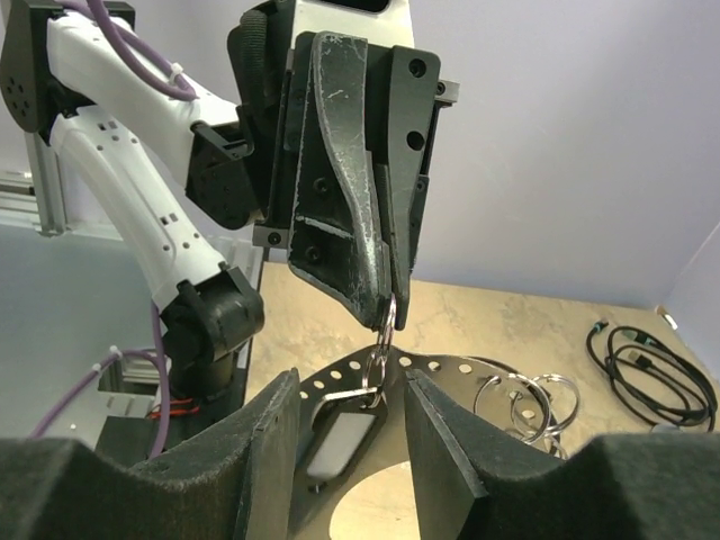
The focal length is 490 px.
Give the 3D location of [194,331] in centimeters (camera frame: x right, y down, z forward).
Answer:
(-14.9, 5.5, 43.7)

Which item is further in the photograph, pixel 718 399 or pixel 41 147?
pixel 718 399

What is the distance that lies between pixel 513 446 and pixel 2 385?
22.25 inches

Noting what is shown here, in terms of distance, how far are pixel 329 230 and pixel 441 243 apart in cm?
61.8

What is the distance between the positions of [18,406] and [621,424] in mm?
699

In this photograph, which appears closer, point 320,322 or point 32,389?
point 32,389

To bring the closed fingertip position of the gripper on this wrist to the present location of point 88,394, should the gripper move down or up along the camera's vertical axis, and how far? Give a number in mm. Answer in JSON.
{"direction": "down", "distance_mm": 100}

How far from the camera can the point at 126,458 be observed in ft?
1.477

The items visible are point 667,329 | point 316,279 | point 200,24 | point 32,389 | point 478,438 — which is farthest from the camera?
point 667,329

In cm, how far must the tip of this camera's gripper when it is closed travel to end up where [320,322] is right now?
53.4

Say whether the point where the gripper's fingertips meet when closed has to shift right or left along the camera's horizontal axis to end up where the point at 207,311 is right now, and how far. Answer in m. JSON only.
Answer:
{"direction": "left", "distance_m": 0.134}

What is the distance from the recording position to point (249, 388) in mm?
559

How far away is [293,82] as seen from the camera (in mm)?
208

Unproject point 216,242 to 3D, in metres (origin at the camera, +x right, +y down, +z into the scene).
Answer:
(-0.223, -0.043, 0.758)

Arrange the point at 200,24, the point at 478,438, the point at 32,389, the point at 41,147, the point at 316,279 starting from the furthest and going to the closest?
the point at 41,147, the point at 200,24, the point at 32,389, the point at 316,279, the point at 478,438

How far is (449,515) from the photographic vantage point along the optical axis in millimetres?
75

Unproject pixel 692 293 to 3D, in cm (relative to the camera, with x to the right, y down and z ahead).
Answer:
(58.9, 4.1, 85.9)

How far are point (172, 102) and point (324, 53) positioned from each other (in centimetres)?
20.4

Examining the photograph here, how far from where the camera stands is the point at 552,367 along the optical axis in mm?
699

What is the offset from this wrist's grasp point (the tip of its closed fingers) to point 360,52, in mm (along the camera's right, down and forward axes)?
(2, -116, 49)

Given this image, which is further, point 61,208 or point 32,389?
point 61,208

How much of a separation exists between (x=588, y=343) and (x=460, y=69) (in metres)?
0.453

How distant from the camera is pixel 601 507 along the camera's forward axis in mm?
36

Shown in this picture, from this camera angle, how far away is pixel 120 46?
1.178 feet

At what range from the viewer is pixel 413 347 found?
670mm

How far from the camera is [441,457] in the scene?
8.3 cm

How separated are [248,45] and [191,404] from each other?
1.198 feet
